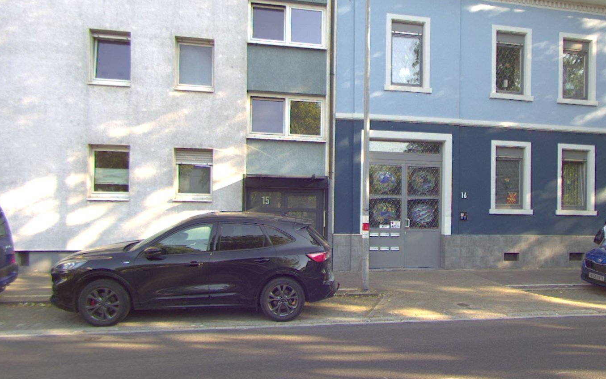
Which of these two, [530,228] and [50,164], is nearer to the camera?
[50,164]

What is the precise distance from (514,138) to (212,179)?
8.84m

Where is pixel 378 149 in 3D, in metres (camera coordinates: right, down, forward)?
(2.17, -1.10, 12.52)

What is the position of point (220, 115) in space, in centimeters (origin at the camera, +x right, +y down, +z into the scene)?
(-211, -184, 1191)

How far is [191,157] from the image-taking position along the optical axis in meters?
12.0

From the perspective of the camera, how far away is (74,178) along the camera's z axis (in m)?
11.5

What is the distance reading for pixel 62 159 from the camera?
11505 millimetres

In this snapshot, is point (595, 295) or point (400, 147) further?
point (400, 147)

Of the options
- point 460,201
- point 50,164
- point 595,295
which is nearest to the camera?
point 595,295

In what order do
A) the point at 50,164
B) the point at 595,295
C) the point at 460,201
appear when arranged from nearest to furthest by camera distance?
the point at 595,295 < the point at 50,164 < the point at 460,201

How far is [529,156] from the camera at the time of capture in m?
12.8

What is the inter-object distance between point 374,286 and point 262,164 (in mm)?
4611

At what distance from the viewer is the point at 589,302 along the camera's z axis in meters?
7.90

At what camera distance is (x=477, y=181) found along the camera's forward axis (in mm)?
12617

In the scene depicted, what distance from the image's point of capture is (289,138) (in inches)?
477

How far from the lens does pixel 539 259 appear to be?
12617mm

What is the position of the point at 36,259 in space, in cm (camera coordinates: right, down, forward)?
(-647, 167, 1144)

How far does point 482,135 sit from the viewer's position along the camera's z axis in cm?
1269

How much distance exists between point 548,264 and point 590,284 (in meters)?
3.07

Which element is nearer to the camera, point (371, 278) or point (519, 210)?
point (371, 278)

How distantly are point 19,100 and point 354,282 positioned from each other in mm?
9058

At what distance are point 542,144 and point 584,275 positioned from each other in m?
4.87

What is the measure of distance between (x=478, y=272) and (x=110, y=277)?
853cm
